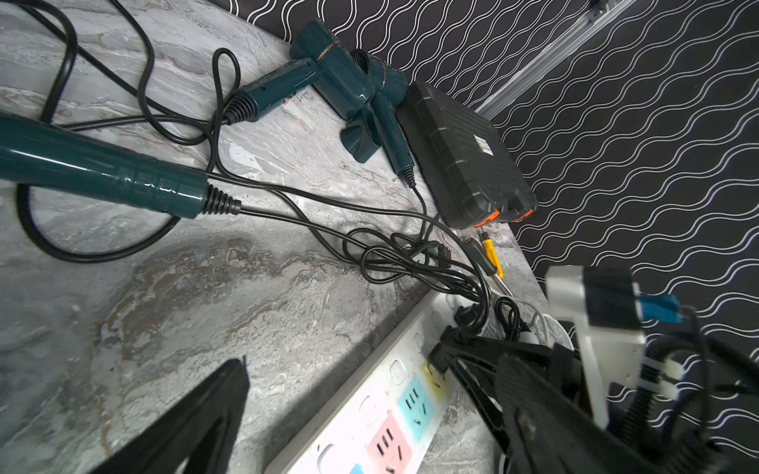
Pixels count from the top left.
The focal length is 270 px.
Query: Picture a shutter sliding down over the image from the top. Which gets covered first: the white power strip or the dark teal blow dryer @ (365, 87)? Format: JSON
Result: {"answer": "the dark teal blow dryer"}
Query: Suppose a person claims the dark teal blow dryer is farther from the lens than the white power strip. Is that person wrong or right? Format: JSON
Result: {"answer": "right"}
